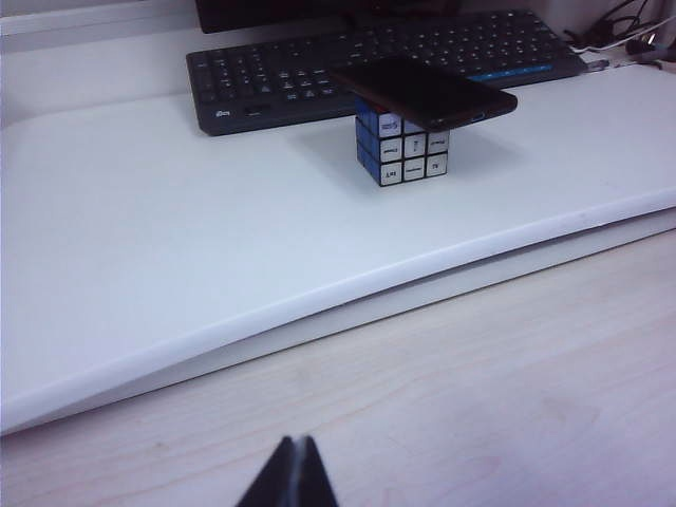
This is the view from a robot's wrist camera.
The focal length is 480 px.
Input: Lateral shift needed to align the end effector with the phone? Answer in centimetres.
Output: right by 6.7 cm
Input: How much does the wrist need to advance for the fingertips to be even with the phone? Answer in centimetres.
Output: 27.6 cm
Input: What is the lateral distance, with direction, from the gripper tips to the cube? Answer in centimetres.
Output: right by 4.5 cm
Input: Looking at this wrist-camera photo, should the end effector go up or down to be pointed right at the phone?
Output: up
